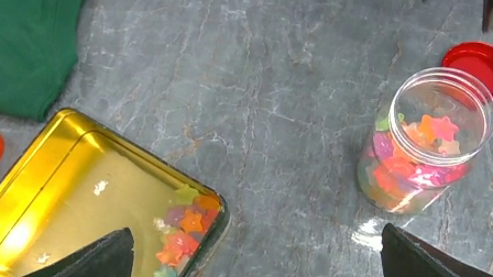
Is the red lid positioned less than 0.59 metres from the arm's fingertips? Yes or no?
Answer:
Yes.
